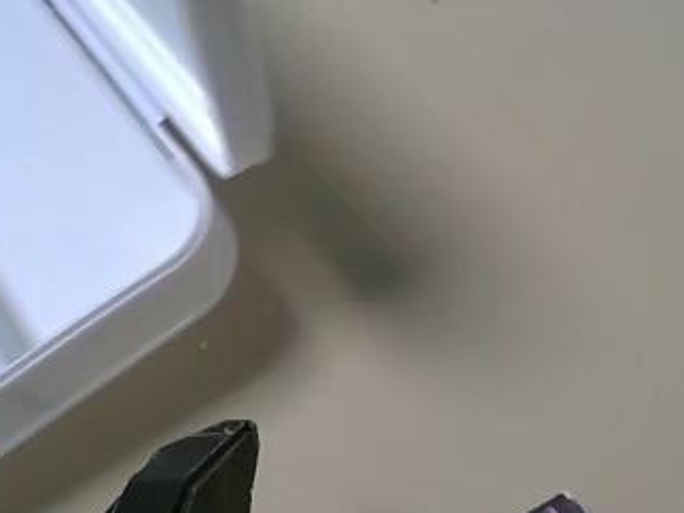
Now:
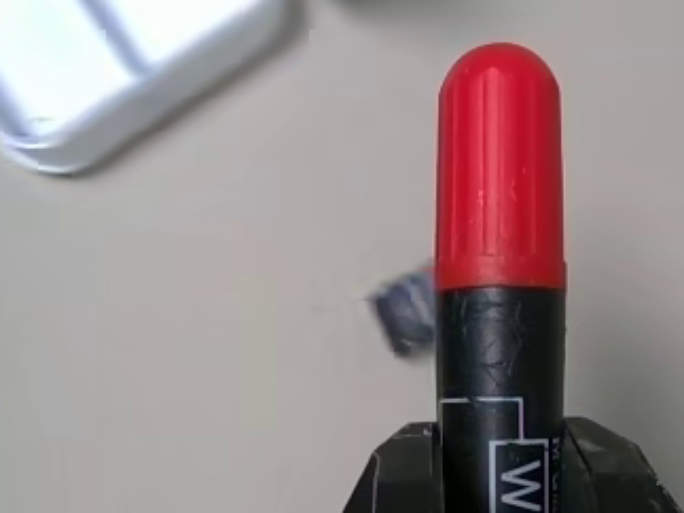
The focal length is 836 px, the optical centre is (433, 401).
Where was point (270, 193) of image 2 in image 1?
hidden
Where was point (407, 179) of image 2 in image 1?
[410, 461]
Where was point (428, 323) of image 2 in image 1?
out of view
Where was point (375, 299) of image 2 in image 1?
out of view
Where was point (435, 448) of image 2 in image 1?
on the gripper
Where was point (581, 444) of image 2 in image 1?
on the gripper
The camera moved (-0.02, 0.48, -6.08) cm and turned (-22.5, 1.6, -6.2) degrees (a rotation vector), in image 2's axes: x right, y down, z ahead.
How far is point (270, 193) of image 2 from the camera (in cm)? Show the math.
Match in image 1: hidden, so can't triangulate
Depth by eye ≈ 22.0 cm
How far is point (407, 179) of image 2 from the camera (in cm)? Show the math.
Match in image 1: (410, 461)
Lens distortion: small
Corrected for the turn = (410, 461) rotated by (22.5, -1.6, 6.2) degrees = (396, 119)
Disparity in y = 119 - 179 = -60 px
Pixels from centre = 119 - 401 = -282 px
Depth = (focal length · move down - pixels from centre · move ahead) / disparity = (836 · 0.48 - (-282) · (-6.08)) / (-60) = (401.28 - 1714.56) / (-60) = -1313.28 / (-60) = 21.9 cm
